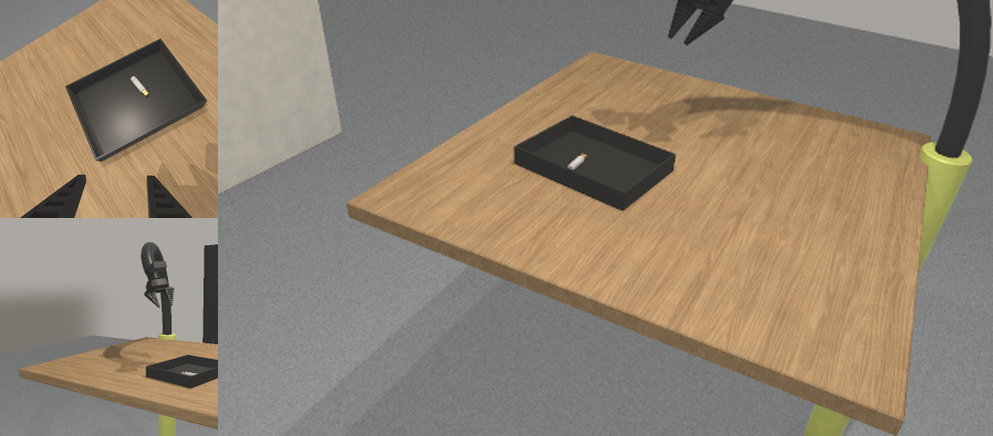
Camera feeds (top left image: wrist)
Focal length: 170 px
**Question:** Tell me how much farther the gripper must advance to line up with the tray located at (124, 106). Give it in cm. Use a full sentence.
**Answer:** In the gripper's forward direction, the gap from the tips to the tray located at (124, 106) measures 24.3 cm.

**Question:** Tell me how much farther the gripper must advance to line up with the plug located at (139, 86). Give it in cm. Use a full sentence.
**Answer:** In the gripper's forward direction, the gap from the tips to the plug located at (139, 86) measures 25.6 cm.

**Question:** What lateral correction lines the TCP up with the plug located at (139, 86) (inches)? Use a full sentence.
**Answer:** With respect to the gripper tips, the lateral displacement of the plug located at (139, 86) is 0.7 in right.

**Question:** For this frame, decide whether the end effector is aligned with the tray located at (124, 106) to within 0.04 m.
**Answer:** yes

